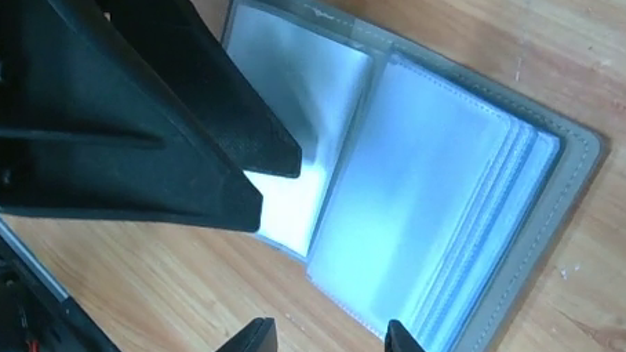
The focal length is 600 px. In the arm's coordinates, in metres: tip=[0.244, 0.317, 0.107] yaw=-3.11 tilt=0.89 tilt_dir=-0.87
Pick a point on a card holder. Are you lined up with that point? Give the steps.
Card holder: at (421, 211)
Spot straight below the gripper: (463, 276)
Gap right in the picture ≈ -0.017 m
Gap up in the picture ≈ 0.022 m
Picture right, in the arm's axes = (cos(yaw), sin(yaw)) = (cos(-3.11), sin(-3.11)) = (-1.000, -0.032)
Picture up, in the arm's axes = (-sin(yaw), cos(yaw)) = (0.032, -1.000)
Move = gap right × picture right + gap up × picture up = -0.017 × (-1.000, -0.032) + 0.022 × (0.032, -1.000) = (0.018, -0.021) m
New position = tip + move = (0.244, 0.317) + (0.018, -0.021) = (0.262, 0.296) m
Distance to move = √(0.018² + (-0.021)²) = 0.028 m
Lined up (within 0.02 m)? 0.028 ≥ 0.02, so no
